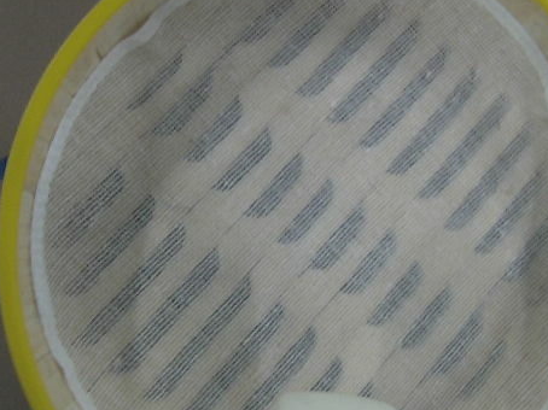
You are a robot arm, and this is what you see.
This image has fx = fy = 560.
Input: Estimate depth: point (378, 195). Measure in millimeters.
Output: Approx. 219 millimeters.
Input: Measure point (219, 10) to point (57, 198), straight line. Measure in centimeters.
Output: Approx. 8.9 centimeters.
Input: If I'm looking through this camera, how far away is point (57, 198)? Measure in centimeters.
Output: Approx. 19.1 centimeters.
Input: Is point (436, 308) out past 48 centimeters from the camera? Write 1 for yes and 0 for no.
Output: 0
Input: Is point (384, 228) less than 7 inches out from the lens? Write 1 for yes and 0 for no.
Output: 0
